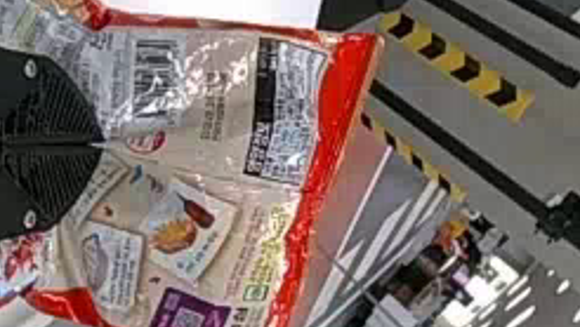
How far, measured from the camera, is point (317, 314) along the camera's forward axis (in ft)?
23.510

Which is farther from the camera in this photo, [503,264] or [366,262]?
[503,264]

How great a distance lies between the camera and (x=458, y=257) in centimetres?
1093.9

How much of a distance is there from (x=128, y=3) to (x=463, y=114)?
228.0cm

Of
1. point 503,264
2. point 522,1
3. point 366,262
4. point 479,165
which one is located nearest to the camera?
point 479,165

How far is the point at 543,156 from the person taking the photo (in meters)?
2.286

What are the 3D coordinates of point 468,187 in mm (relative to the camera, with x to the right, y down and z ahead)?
(893, 117, 2665)

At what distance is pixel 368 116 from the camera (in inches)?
114.74

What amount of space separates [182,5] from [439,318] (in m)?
11.238

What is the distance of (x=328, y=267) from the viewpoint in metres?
5.797

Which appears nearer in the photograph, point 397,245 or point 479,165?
point 479,165

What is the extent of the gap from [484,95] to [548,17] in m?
0.484

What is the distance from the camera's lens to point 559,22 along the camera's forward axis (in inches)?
93.27

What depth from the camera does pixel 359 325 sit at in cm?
1051.8

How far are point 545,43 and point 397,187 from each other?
9.936 ft

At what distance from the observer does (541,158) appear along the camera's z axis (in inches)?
90.34

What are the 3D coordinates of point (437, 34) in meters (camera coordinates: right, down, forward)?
(0.699, -0.624, 2.479)

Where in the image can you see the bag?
(206, 99)
